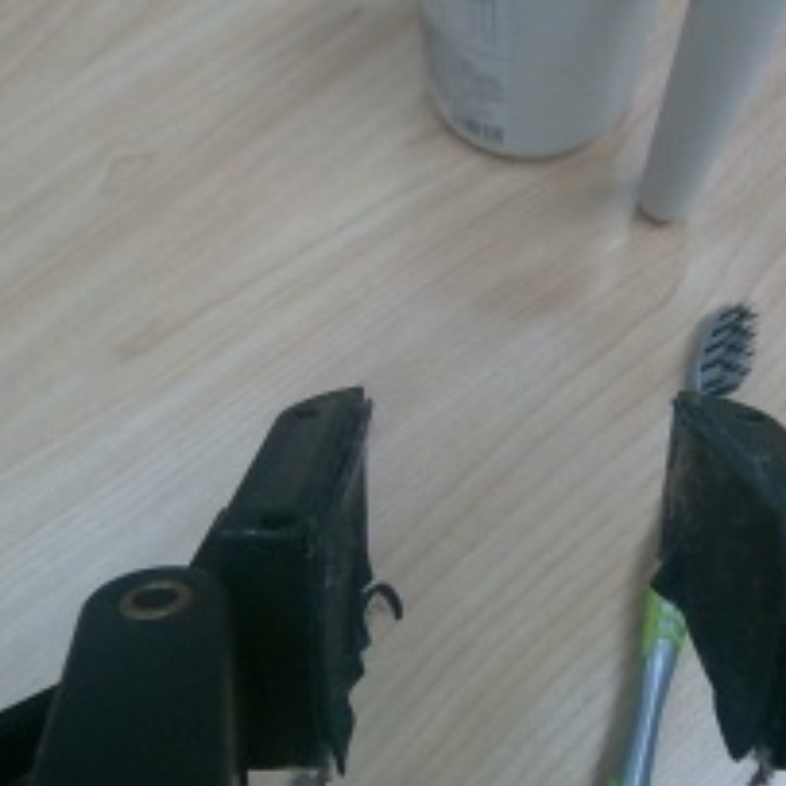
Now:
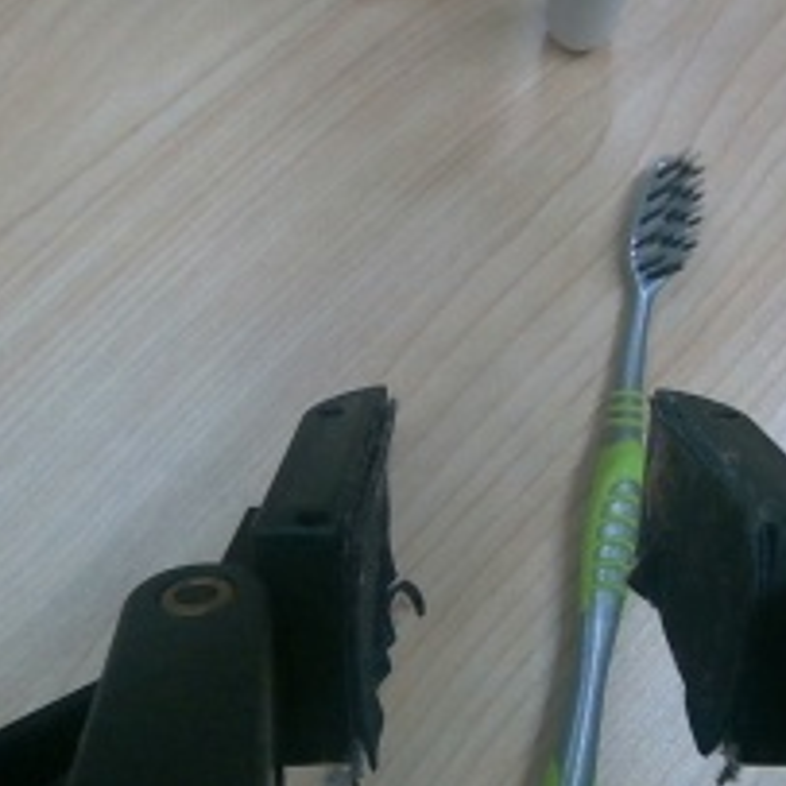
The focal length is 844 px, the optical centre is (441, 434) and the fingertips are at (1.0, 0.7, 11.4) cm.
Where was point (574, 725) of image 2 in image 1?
[633, 749]
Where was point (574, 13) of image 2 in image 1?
[661, 191]
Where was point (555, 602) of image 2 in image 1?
[621, 649]
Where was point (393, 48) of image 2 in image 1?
[515, 206]
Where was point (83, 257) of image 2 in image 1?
[257, 339]
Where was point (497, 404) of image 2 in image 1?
[581, 484]
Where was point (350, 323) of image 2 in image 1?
[466, 410]
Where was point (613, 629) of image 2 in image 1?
[670, 670]
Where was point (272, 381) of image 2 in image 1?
[399, 450]
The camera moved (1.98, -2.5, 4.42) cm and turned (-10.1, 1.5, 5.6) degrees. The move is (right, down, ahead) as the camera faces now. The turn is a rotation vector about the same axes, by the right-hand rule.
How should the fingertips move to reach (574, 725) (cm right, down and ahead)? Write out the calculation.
Match in image 1: (633, 749)
Lens distortion: small
Without the rotation = (633, 749) rotated by (10.1, -1.5, -5.6) degrees = (623, 570)
Parallax in y = 570 - 725 = -155 px
Pixels from centre = 570 - 434 = 136 px
Depth = (focal length * move down - pixels from centre * move ahead) / parallax = (844 * (-2.5) - 136 * 4.42) / (-155) = (-2110 - 601.12) / (-155) = -2711.12 / (-155) = 17.5 cm
Right of the camera = (x - centre x) * depth / focal length = (574 - 441) * 17.5 / 844 = 2.8 cm
Down from the camera = (y - centre y) * depth / focal length = (725 - 434) * 17.5 / 844 = 6.0 cm
From the fingertips = (right, down, depth) - fingertips = (2.8, 6.0, 17.5) - (1.0, 0.7, 11.4) = (1.8, 5.3, 6.1) cm
Between the fingers? no
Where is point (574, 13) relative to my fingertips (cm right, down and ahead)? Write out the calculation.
Match in image 1: (661, 191)
Lens distortion: small
Without the rotation = (661, 191) rotated by (10.1, -1.5, -5.6) degrees = (619, 0)
Parallax in x = 619 - 574 = 45 px
Pixels from centre = 619 - 441 = 178 px
Depth = (focal length * move right - pixels from centre * move ahead) / parallax = (844 * 1.98 - 178 * 4.42) / 45 = (1671.12 - 786.76) / 45 = 884.36 / 45 = 19.7 cm
Right of the camera = (x - centre x) * depth / focal length = (574 - 441) * 19.7 / 844 = 3.1 cm
Down from the camera = (y - centre y) * depth / focal length = (13 - 434) * 19.7 / 844 = -9.8 cm
From the fingertips = (right, down, depth) - fingertips = (3.1, -9.8, 19.7) - (1.0, 0.7, 11.4) = (2.1, -10.5, 8.3) cm
Between the fingers? no
